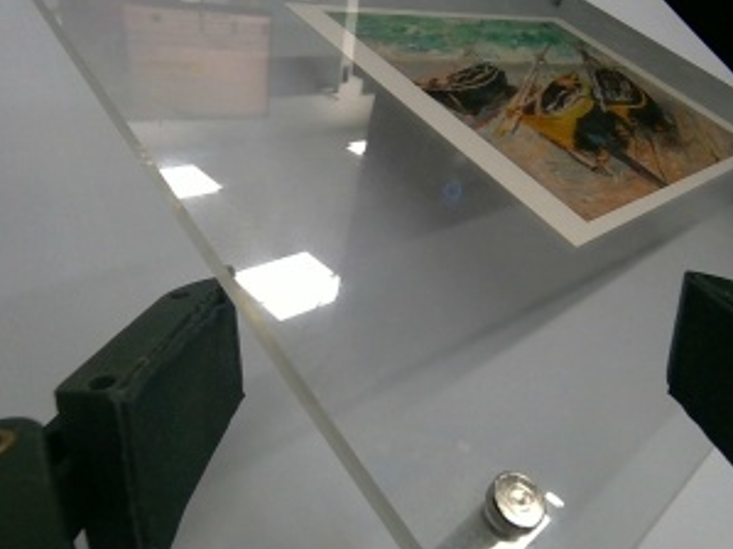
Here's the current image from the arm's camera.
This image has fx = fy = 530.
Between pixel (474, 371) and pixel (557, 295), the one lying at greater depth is pixel (557, 295).
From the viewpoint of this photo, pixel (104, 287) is 132 mm away.
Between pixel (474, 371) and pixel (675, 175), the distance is 98 mm.
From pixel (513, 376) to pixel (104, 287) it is 121 mm.
